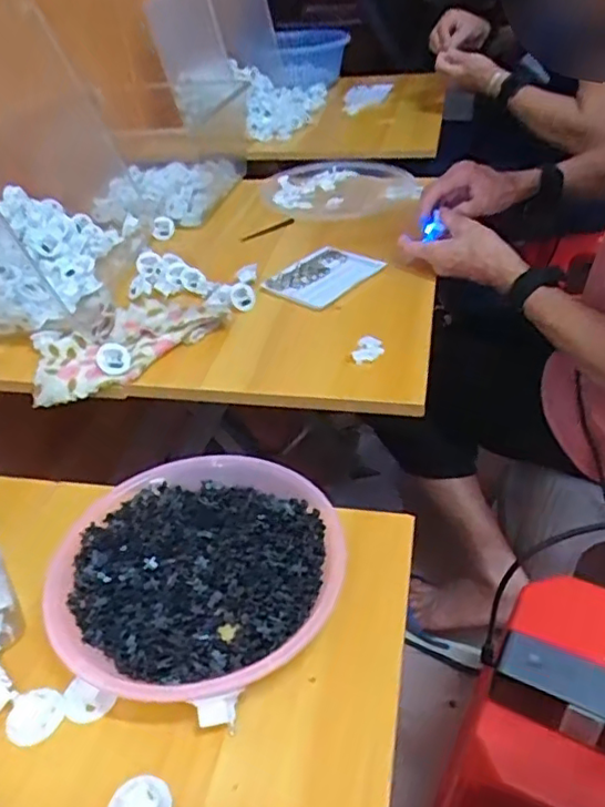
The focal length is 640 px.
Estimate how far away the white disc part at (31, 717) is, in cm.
38.2
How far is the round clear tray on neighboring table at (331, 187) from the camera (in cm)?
102.4
